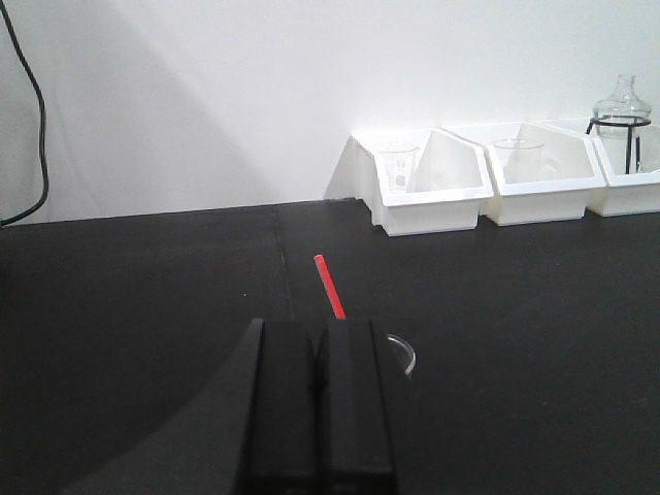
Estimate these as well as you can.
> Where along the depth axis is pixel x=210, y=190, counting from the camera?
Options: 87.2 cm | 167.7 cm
87.2 cm
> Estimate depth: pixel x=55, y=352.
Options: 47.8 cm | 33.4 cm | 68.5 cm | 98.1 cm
47.8 cm
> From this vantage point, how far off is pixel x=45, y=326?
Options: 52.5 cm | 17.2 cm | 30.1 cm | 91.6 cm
52.5 cm
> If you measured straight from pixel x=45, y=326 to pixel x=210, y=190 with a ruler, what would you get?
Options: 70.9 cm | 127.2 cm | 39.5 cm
39.5 cm
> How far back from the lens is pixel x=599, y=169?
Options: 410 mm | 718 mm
718 mm
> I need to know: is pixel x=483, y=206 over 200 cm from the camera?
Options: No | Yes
No
